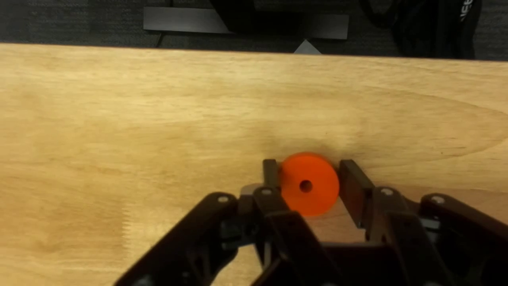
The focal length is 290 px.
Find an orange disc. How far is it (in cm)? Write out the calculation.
Location: (318, 182)
Edge pixels: (306, 152), (313, 216)
Apparent size = √((313 - 306)² + (216 - 152)²) = 64 px
Real size ≈ 3.6 cm
Distance from the camera = focal length · real size / apparent size = 290 · 3.6 / 64 = 16.3 cm
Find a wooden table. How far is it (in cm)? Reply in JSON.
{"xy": [118, 99], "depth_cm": 17.8}
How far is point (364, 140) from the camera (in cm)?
16.9
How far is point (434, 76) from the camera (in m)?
0.160
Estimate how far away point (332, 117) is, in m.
0.168
